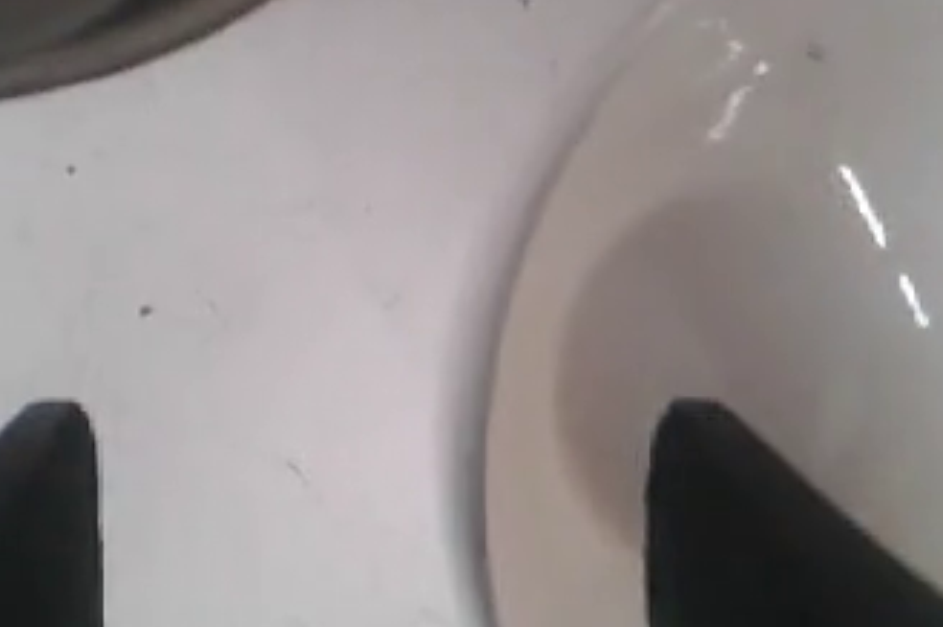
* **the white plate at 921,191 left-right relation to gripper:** right
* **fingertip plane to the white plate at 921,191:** 8.5cm
